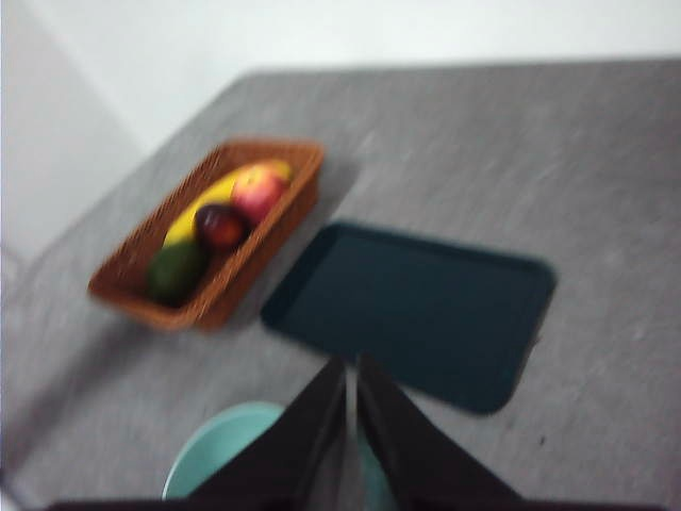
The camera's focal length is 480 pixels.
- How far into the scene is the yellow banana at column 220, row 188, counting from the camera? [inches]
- about 24.3 in
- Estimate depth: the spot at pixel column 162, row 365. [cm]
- about 51.8 cm
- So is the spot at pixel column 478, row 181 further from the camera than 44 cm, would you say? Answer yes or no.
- yes
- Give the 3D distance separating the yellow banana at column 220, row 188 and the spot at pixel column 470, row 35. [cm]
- about 43.2 cm
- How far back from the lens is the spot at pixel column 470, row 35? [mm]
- about 715 mm
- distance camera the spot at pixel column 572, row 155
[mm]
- about 535 mm
